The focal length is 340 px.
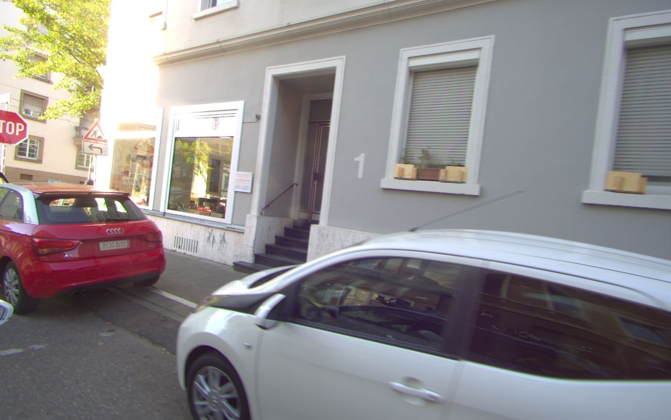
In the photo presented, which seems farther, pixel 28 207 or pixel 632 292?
pixel 28 207

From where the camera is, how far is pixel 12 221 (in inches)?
161

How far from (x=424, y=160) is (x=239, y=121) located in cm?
410

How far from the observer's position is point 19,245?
149 inches

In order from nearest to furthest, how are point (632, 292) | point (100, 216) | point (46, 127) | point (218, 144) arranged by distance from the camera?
point (632, 292)
point (100, 216)
point (218, 144)
point (46, 127)

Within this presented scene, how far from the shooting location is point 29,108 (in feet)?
89.7

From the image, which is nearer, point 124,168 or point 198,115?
point 198,115

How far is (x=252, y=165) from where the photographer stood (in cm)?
702

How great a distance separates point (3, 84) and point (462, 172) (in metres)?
34.8

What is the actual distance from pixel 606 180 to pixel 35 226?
657 centimetres

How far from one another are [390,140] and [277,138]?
8.75 ft

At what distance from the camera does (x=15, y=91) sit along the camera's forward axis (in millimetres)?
26262

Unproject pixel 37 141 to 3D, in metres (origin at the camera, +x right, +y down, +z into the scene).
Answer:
(-24.35, -6.07, 28.01)

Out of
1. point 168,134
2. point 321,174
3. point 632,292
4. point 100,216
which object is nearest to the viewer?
point 632,292

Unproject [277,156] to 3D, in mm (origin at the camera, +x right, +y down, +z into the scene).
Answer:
(-1235, -1253, 7185)

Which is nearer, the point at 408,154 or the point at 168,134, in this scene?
the point at 408,154

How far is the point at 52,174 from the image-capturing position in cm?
2902

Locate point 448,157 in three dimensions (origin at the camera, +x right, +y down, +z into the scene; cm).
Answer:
(165, -88, 512)

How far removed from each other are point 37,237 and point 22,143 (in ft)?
26.3

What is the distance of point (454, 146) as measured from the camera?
5.08 metres

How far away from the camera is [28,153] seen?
1085 inches

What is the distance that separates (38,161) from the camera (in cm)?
2815

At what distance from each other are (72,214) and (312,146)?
15.2ft
